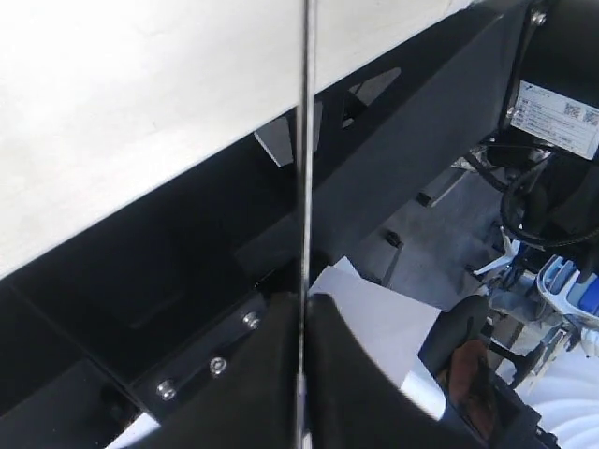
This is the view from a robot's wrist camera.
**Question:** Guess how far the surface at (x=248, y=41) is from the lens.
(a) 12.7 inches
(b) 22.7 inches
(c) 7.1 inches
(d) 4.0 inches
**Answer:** (c) 7.1 inches

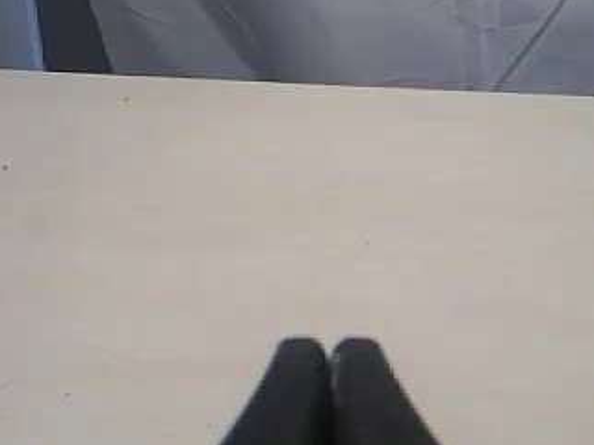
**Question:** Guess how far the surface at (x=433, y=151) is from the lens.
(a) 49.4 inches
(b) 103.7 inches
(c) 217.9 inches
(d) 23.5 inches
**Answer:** (d) 23.5 inches

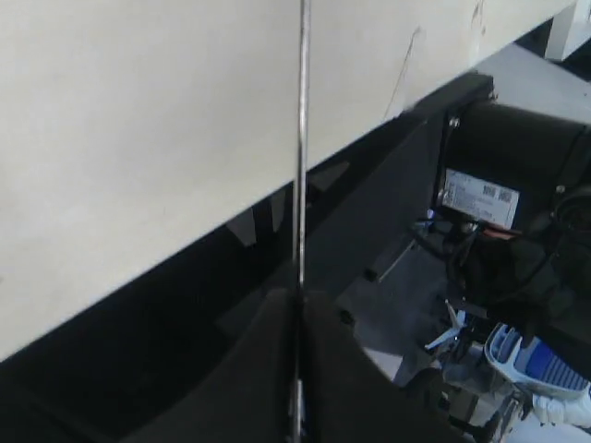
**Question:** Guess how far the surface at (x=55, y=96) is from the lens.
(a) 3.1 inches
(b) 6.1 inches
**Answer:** (b) 6.1 inches

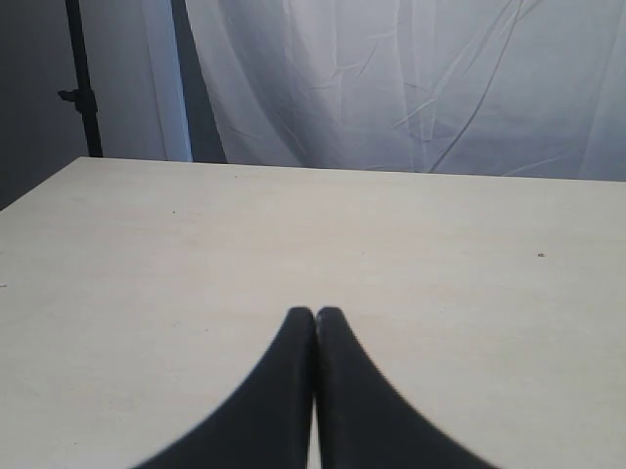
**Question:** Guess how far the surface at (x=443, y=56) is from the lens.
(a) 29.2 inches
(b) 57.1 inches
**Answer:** (a) 29.2 inches

